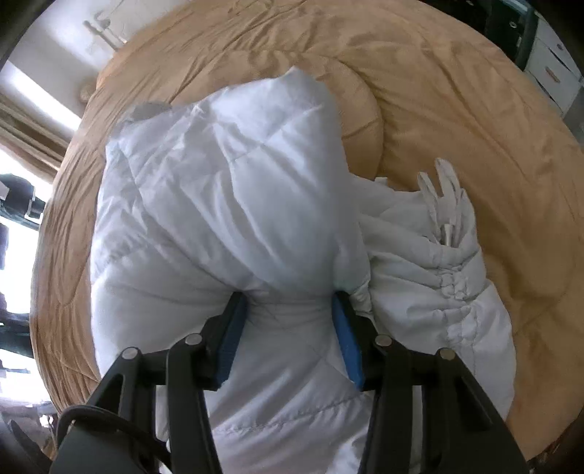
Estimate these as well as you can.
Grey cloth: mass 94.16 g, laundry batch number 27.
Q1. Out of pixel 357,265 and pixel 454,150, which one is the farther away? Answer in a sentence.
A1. Given pixel 357,265 and pixel 454,150, the farther one from the lens is pixel 454,150.

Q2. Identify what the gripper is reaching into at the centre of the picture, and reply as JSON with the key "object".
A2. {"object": "crumpled grey cloth"}

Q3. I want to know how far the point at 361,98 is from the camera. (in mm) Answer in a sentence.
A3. The camera is separated from the point at 361,98 by 173 millimeters.

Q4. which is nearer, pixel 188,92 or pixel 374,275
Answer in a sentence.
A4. In the depth comparison of pixel 188,92 and pixel 374,275, the closer one is pixel 374,275.

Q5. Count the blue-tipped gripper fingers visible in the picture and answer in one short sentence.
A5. There are two blue-tipped gripper fingers.

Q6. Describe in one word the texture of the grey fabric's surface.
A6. Wrinkled

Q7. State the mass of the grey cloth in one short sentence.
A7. The grey cloth has a mass of 94.16 g.

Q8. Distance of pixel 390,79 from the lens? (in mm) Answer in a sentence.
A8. Relative to the camera, pixel 390,79 sits at a depth of 174 millimeters.

